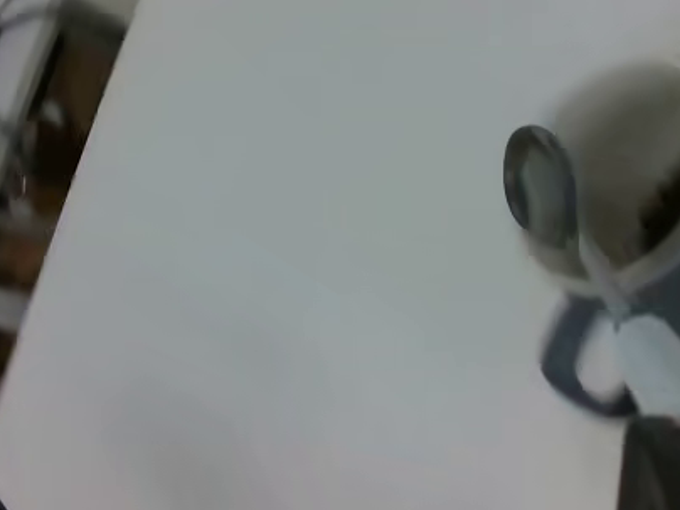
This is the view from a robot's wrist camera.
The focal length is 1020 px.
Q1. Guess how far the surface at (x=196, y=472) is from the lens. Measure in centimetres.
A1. 60.1 cm, roughly.

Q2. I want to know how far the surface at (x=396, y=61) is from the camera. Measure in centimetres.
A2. Somewhere near 54.1 cm.

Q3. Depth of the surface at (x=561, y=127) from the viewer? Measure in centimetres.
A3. Close to 33.0 cm.

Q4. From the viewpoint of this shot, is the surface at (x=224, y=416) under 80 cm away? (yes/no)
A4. yes

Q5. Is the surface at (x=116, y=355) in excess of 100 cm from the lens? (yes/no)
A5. no

